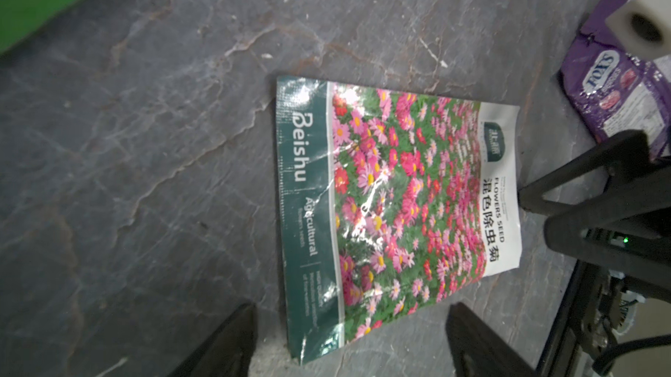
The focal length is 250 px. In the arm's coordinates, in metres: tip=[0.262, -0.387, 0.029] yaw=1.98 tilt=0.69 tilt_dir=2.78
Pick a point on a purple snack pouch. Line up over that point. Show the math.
Purple snack pouch: at (620, 98)
Spot straight below the gripper: (332, 293)
Error right in the image: about 0.281 m
Error up in the image: about 0.113 m
Image right, in the arm's axes = (cos(yaw), sin(yaw)) = (cos(1.98), sin(1.98)) = (-0.398, 0.917)
Image up, in the arm's axes = (-sin(yaw), cos(yaw)) = (-0.917, -0.398)
Move = error right * image right + error up * image up = 0.281 * (-0.398, 0.917) + 0.113 * (-0.917, -0.398) = (-0.215, 0.213) m
Target = tip + move = (0.262, -0.387) + (-0.215, 0.213) = (0.047, -0.174) m
Distance to move = sqrt((-0.215)^2 + 0.213^2) = 0.303 m
Lined up before moving (within 0.02 m)? 0.303 >= 0.02, so no
